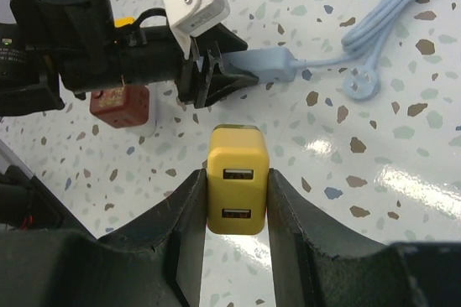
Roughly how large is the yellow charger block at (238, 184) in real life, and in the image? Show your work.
Physical size ~ 5.3 cm
Edges: (238, 125), (238, 234)
Size in the image = 234 - 125 = 109 px
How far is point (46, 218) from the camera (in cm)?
52.4
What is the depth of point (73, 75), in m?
0.297
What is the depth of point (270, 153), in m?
0.394
